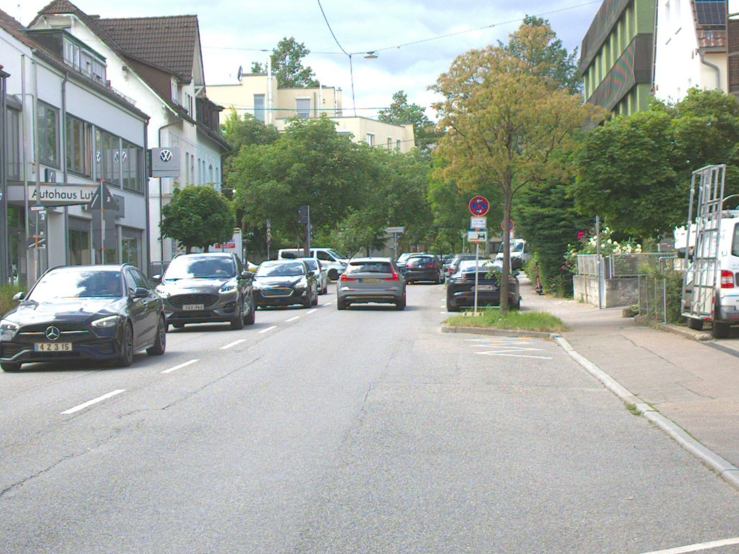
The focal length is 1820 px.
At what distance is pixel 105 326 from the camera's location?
25.3m

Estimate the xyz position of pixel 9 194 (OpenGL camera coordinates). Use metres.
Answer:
(-9.43, 2.15, -47.70)

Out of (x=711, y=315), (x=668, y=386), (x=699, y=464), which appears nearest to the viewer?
(x=699, y=464)

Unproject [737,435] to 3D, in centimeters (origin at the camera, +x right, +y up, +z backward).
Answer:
(304, -130, -1512)

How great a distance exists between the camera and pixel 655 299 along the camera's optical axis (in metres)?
37.5

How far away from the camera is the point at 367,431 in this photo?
15699 millimetres

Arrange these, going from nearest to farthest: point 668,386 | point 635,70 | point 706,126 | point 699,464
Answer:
point 699,464 < point 668,386 < point 706,126 < point 635,70

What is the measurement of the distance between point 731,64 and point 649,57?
14.2 metres

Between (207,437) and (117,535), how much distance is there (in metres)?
5.20

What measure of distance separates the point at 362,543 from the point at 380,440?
204 inches

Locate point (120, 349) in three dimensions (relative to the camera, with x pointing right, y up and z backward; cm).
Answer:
(-348, -101, -2545)

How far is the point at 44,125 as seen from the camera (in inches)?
2108

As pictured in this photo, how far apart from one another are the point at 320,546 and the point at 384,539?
1.44 ft

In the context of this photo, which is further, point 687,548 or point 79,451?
point 79,451

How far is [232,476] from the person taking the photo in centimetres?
1243

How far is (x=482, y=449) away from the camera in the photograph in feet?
47.0

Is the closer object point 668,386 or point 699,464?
point 699,464

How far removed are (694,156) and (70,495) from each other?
84.3 ft

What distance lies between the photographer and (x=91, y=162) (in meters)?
59.9

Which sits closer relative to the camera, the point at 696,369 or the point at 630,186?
the point at 696,369

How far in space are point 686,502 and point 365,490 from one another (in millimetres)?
2029

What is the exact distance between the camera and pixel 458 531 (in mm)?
10026

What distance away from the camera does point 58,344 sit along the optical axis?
2525cm
